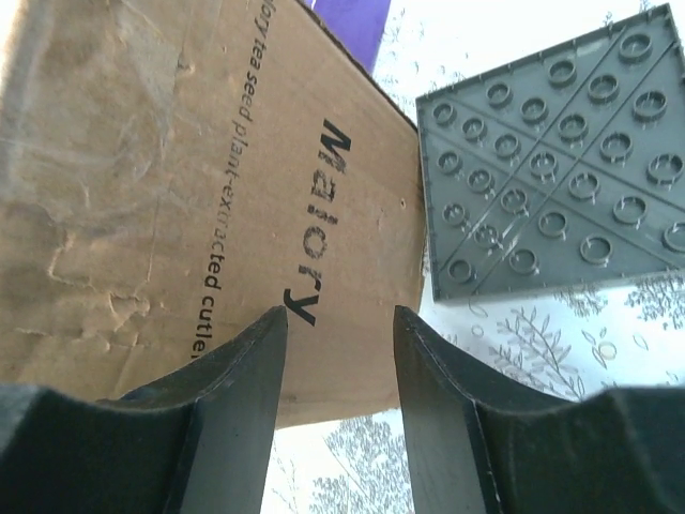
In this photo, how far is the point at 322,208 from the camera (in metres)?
0.177

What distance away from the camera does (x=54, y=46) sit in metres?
0.092

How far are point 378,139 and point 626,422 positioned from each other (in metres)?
0.197

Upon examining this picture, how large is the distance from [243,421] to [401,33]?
0.304m

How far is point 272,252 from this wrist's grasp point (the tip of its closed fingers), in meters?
0.033

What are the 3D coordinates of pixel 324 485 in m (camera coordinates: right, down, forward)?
(-0.011, 0.141, 0.263)

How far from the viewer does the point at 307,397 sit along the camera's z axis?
17.1cm

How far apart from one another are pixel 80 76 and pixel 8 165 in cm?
2.7

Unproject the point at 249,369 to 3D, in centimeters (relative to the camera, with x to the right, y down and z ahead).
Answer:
(-2.1, 2.4, 9.3)

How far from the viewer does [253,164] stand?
0.143 meters

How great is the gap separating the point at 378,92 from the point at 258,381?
0.167 metres

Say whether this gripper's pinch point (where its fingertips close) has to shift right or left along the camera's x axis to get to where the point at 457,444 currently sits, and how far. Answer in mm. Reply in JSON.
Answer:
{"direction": "right", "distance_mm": 20}

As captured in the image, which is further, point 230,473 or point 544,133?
point 544,133

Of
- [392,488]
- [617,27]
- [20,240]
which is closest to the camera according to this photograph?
[20,240]

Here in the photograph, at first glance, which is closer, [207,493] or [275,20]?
[207,493]

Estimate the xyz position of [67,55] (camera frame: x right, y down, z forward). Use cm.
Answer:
(-6.2, -4.7, 9.4)

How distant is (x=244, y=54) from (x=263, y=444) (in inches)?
4.72

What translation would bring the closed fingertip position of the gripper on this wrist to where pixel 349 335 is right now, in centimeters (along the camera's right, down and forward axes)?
(0.4, 1.5, 4.6)

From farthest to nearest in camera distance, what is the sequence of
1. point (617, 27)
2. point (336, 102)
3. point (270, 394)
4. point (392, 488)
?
1. point (392, 488)
2. point (617, 27)
3. point (336, 102)
4. point (270, 394)

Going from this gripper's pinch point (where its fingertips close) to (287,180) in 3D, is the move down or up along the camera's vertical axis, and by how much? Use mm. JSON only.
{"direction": "up", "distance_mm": 50}

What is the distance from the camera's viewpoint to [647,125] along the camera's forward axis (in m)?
0.192

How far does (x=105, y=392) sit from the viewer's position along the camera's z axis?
0.102 meters

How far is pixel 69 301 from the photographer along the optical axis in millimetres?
96

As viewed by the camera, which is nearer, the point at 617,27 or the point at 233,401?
the point at 233,401

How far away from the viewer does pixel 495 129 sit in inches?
9.12

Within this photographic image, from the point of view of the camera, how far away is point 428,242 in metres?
0.239

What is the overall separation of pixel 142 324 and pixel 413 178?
0.594ft
